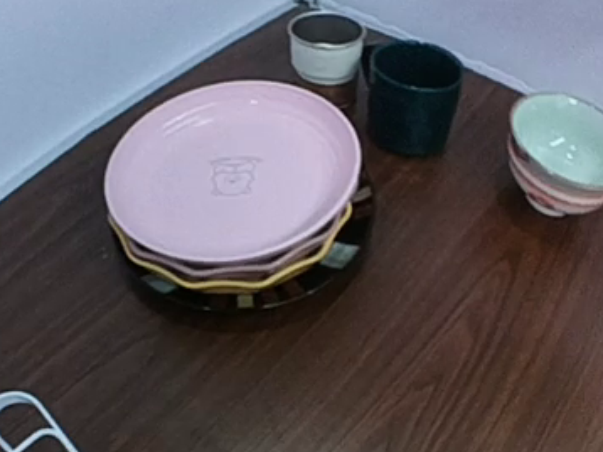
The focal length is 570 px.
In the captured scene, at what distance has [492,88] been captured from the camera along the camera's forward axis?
638 millimetres

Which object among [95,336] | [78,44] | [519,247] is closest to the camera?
[95,336]

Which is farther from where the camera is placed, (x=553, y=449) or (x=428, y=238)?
(x=428, y=238)

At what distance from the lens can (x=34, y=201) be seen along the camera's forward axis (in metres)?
0.51

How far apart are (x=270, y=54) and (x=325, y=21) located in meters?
0.12

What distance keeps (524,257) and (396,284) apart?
122 mm

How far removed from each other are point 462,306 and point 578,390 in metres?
0.11

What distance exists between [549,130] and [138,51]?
1.472 ft

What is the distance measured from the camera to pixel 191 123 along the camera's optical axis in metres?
0.48

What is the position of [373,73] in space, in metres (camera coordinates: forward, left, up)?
(0.506, -0.066, 0.140)

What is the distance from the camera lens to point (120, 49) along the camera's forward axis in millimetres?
595

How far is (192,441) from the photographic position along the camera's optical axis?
35.8cm

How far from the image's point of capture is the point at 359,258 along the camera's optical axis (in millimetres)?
464

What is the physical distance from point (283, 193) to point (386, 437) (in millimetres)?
197

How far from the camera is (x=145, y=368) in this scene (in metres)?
0.39

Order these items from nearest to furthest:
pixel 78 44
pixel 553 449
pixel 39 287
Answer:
pixel 553 449
pixel 39 287
pixel 78 44

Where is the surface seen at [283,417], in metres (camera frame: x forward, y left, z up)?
(0.372, 0.011, -0.130)

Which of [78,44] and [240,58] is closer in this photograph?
[78,44]

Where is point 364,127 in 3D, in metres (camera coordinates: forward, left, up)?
(0.578, -0.065, 0.102)

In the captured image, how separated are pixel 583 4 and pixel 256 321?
1.666 feet

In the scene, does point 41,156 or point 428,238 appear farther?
point 41,156

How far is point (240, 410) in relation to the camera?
375 millimetres

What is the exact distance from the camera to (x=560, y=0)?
585 millimetres
